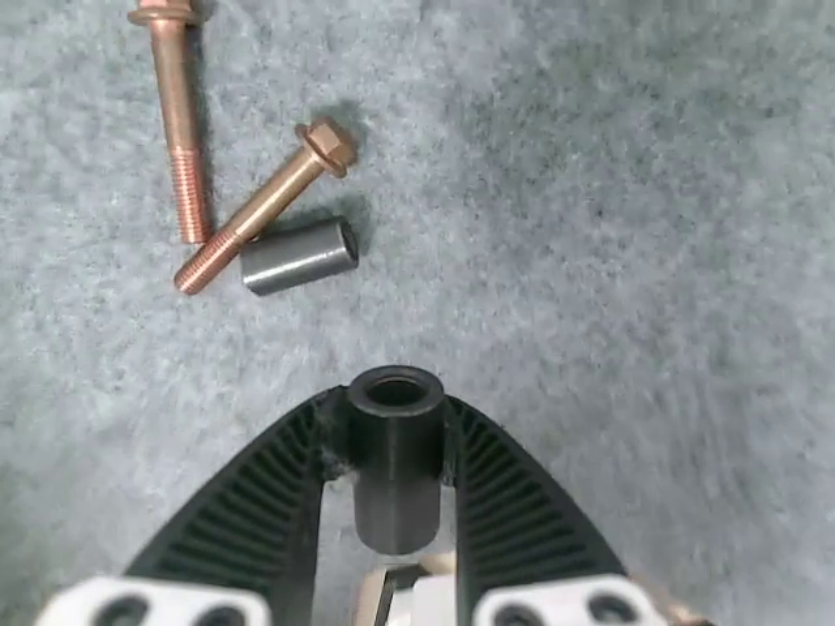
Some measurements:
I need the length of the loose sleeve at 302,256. Around 3.7 centimeters
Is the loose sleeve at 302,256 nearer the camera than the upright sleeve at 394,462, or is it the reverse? The upright sleeve
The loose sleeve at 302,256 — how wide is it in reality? Around 1.7 centimeters
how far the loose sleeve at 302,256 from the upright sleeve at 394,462 Around 8.5 centimeters
